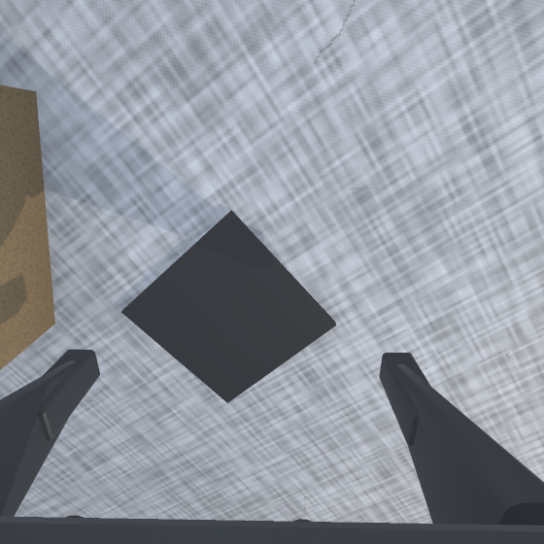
the tile at (229,310) distance from the point at (414,13): 13.0 cm
the point at (414,13) depth value: 11.5 cm
the tile at (229,310) z-depth: 15.5 cm
the point at (408,5) depth value: 11.5 cm
